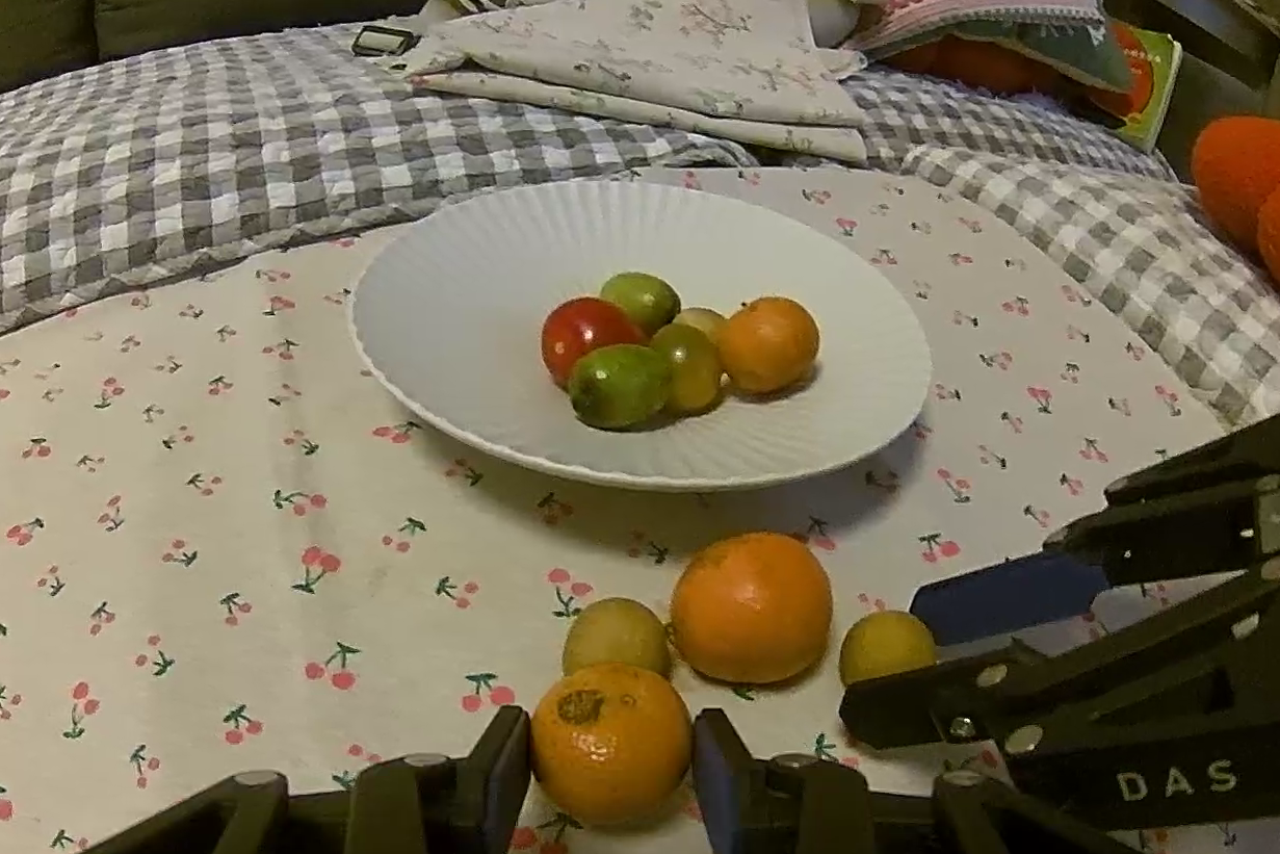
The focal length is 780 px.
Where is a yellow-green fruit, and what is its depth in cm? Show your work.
Location: (617, 638)
Edge pixels: (567, 635), (669, 639)
Size in the image = √((669 − 567)² + (639 − 635)²) = 102 px
Real size ≈ 2.6 cm
Distance from the camera = focal length × real size ÷ size in the image = 780 × 2.6 ÷ 102 = 19.9 cm
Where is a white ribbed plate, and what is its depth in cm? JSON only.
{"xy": [468, 365], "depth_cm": 26.6}
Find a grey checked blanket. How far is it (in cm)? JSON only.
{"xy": [104, 157], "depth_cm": 32.6}
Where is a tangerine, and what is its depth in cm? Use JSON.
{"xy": [611, 745], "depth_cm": 14.6}
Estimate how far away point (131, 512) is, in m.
0.234
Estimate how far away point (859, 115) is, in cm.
44.5
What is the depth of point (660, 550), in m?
0.242
